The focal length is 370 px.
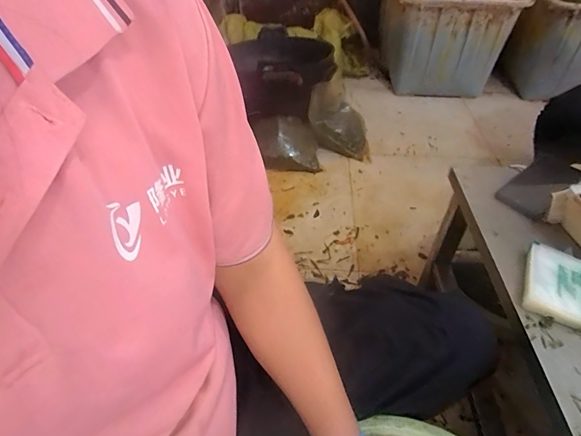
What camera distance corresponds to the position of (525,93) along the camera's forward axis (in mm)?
2167

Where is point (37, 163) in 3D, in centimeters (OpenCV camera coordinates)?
(-10.9, -2.4, 16.2)

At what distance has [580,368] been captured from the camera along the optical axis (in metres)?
0.427

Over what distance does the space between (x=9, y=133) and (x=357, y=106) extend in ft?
6.051

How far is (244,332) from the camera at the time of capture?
406 millimetres

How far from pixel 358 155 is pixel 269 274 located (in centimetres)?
123.4

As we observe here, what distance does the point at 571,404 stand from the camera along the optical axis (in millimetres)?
400

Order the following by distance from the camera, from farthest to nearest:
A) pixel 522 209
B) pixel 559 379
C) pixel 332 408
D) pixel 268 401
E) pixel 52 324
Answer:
pixel 522 209 > pixel 268 401 > pixel 559 379 > pixel 332 408 > pixel 52 324

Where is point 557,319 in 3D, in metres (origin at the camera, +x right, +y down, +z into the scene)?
(0.340, 0.129, 0.465)

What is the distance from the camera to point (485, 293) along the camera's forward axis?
1.771ft

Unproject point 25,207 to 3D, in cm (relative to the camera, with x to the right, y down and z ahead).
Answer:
(-11.2, -0.4, 16.0)

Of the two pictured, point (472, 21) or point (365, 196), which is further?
point (472, 21)

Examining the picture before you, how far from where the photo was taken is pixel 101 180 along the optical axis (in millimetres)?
200

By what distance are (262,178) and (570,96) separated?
3.753 feet

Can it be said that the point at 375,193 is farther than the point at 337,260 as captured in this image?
Yes

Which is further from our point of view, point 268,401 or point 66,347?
point 268,401

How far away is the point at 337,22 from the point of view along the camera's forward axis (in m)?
2.113

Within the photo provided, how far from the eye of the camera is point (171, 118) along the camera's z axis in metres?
0.229

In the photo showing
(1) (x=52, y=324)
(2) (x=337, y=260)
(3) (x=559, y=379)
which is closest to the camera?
(1) (x=52, y=324)

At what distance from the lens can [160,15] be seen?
0.206 metres

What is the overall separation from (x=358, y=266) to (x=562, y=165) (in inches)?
24.88

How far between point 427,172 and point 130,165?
141.2 centimetres
